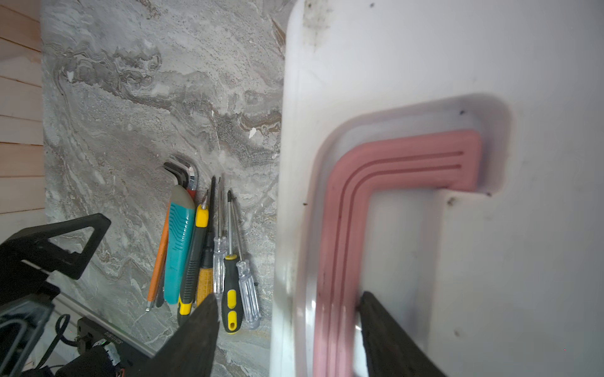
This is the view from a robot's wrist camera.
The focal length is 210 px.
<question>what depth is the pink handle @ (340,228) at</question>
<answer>93 millimetres</answer>
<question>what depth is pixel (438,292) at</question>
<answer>83 millimetres</answer>
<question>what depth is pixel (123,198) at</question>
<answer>341 millimetres</answer>
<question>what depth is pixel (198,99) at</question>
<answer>271 millimetres</answer>
